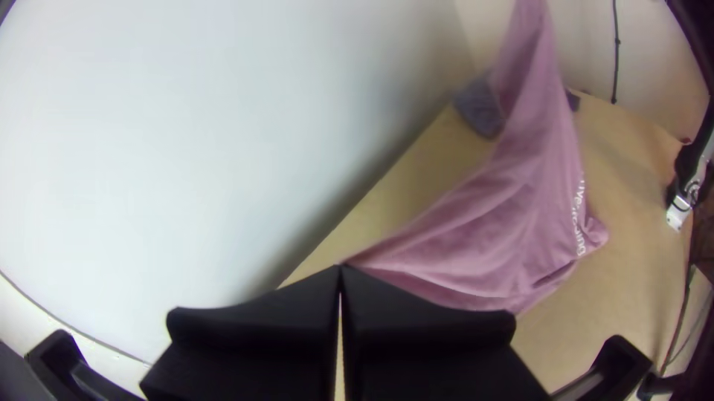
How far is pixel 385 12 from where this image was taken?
60.2cm

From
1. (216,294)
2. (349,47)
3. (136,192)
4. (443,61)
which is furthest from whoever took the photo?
(443,61)

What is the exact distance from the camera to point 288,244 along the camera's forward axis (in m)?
0.78

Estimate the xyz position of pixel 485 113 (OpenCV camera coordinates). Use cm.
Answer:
(34.1, -21.6, 50.1)

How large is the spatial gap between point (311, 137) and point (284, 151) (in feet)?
0.27

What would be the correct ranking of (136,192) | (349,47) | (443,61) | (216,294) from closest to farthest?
(136,192)
(349,47)
(216,294)
(443,61)

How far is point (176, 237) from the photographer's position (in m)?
0.57

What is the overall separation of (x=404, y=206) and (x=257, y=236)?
420mm

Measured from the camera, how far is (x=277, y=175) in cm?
66.1

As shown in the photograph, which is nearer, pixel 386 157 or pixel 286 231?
pixel 286 231

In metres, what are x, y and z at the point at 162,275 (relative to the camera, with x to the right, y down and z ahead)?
(-0.499, 0.197, 0.581)

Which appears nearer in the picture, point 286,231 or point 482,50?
point 286,231

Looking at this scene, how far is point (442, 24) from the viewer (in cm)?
73.7

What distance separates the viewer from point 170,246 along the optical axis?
0.57m

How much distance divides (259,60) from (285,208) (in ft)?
1.33

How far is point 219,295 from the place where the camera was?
0.71 metres

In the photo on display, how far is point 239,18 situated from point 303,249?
691 millimetres

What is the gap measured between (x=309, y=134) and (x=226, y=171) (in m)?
0.24

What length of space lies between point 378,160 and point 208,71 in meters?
0.58

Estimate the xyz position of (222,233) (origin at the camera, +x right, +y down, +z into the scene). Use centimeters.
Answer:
(-31.4, 7.6, 64.2)

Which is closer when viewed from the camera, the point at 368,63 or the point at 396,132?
the point at 368,63

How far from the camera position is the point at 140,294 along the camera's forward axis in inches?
21.93

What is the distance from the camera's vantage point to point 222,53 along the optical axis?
1.479 feet
